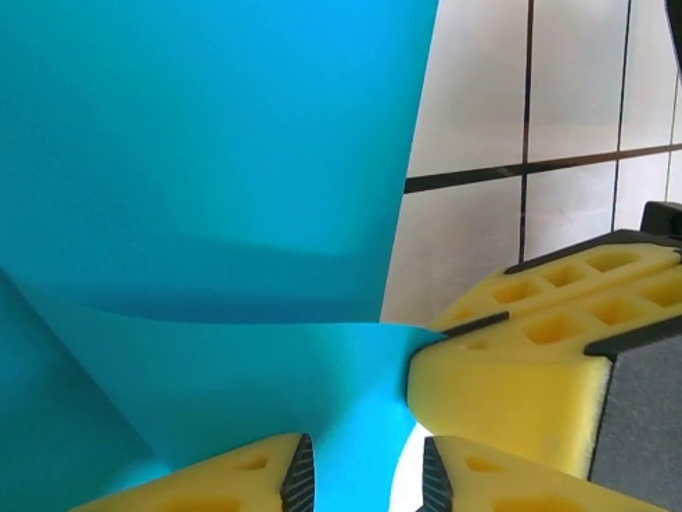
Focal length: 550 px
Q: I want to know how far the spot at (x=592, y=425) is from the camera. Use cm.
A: Estimated at 9.3 centimeters.
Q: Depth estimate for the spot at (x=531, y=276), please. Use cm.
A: Around 13.0 centimeters.
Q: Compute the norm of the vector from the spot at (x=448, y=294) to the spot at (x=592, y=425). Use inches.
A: approx 2.8 inches
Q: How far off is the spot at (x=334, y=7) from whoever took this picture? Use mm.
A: 115 millimeters, roughly.
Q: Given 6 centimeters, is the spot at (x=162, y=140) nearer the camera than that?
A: No
